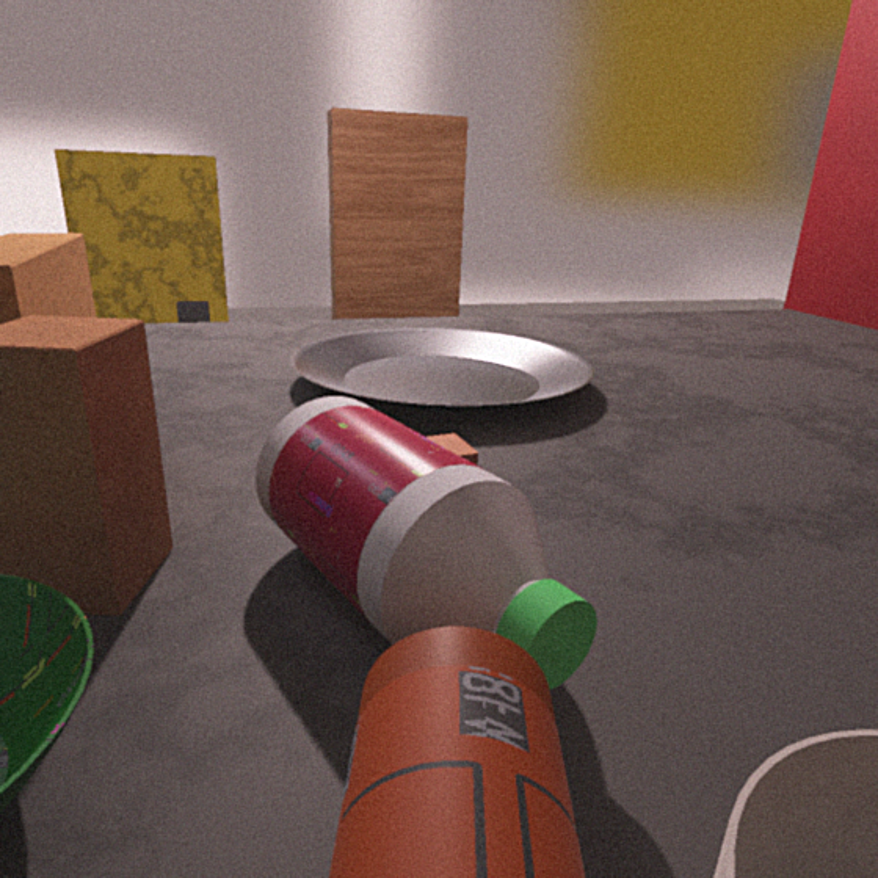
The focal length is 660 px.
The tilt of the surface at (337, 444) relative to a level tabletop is 29 degrees.
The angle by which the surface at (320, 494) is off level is 61 degrees.
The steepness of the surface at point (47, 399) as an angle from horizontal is 90 degrees.
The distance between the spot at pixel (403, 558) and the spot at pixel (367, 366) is 0.407 m.
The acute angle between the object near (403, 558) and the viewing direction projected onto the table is 37 degrees.
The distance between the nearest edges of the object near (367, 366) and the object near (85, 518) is 0.183 m.
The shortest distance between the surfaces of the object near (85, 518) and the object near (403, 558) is 0.040 m.
